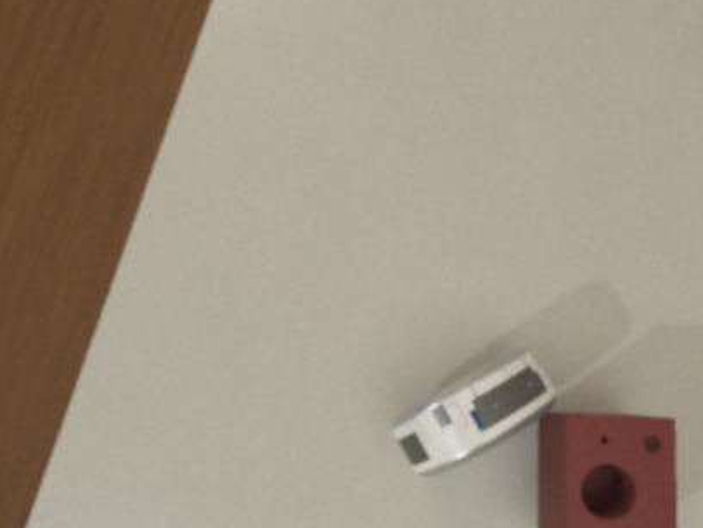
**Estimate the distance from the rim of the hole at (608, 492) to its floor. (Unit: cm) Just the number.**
3.5

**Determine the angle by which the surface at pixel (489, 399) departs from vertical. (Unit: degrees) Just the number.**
80

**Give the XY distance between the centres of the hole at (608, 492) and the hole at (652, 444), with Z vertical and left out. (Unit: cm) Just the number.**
3.1

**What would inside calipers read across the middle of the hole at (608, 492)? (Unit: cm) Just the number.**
2.6

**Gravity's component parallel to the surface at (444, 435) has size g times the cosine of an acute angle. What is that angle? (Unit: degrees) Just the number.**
63

